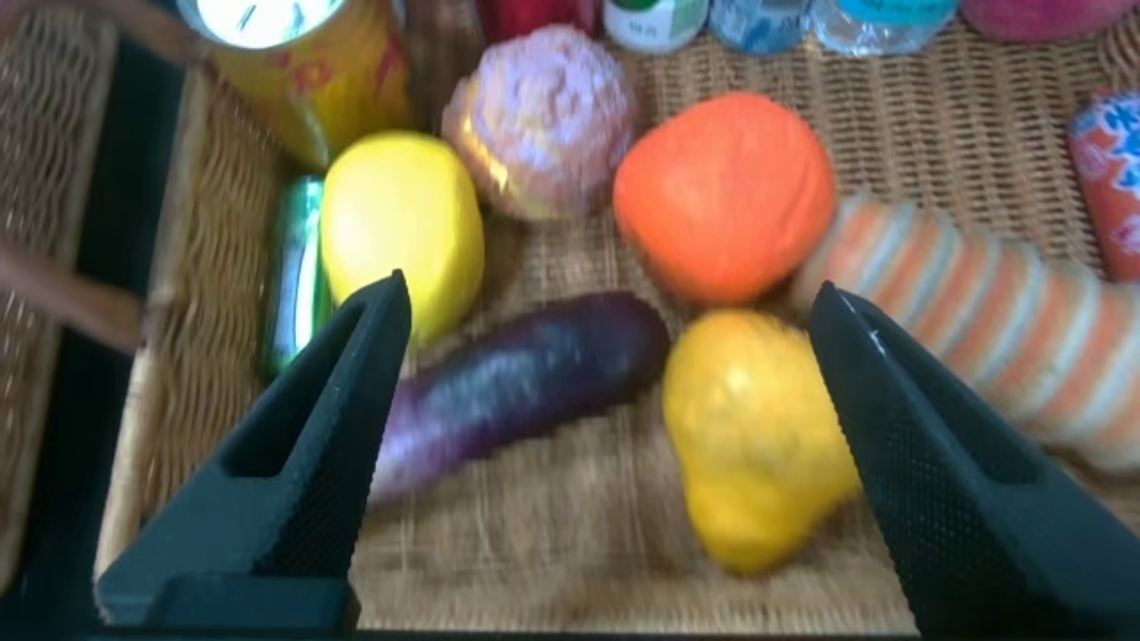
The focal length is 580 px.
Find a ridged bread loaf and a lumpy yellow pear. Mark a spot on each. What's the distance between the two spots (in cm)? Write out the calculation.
Ridged bread loaf: at (989, 330), depth ≈ 19.7 cm
Lumpy yellow pear: at (757, 437), depth ≈ 17.2 cm
Difference across the image ≈ 9.4 cm
Depth difference = 19.7 − 17.2 = 2.5 cm
Total distance = √(difference across the image² + depth difference²) = √(9.4² + 2.5²) = 9.7 cm
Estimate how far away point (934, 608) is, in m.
0.09
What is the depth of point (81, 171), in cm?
26.4
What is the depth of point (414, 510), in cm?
22.4
